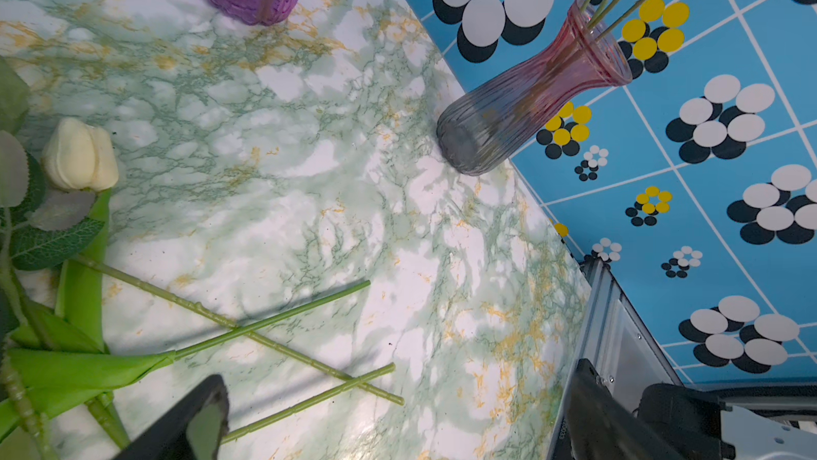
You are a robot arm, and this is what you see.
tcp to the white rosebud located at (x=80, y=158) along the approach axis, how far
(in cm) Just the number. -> 13.5
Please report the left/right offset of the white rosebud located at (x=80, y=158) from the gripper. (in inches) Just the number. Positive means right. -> -7.4
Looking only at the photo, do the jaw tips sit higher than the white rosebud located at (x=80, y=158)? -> no
